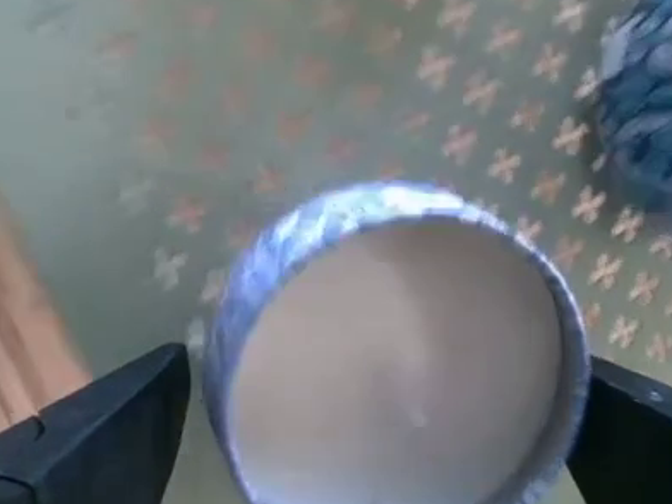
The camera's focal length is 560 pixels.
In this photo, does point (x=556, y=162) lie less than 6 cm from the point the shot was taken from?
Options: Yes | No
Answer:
No
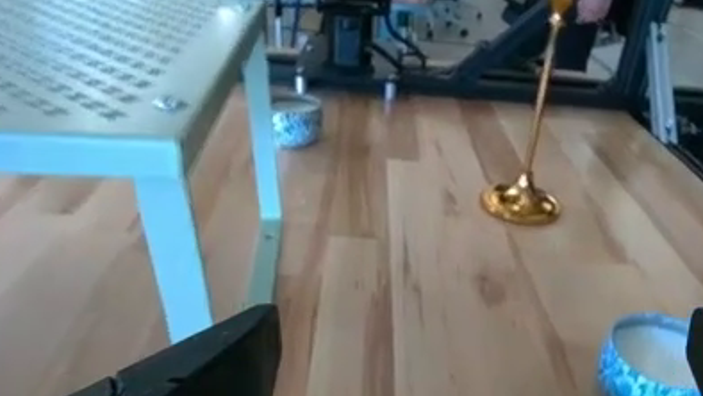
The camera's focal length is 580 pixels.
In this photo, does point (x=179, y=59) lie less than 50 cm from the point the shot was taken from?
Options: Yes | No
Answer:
Yes
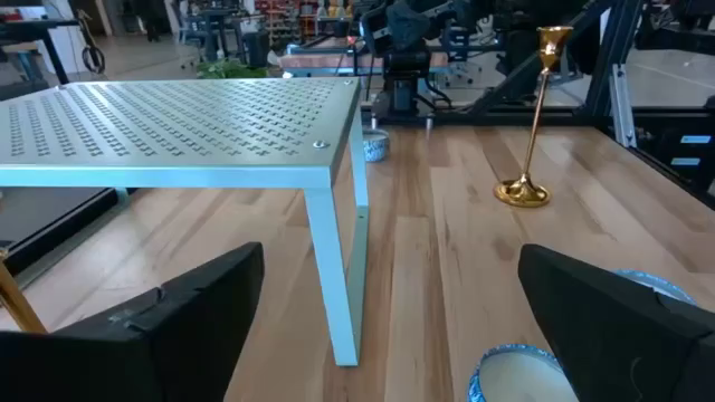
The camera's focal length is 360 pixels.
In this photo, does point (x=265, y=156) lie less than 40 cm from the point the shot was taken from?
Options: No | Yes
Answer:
Yes
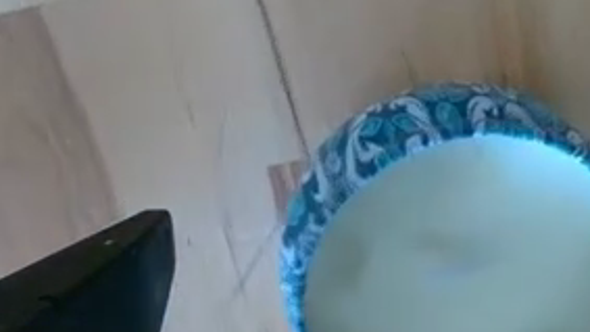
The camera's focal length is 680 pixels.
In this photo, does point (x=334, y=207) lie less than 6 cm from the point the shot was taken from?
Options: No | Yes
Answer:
No
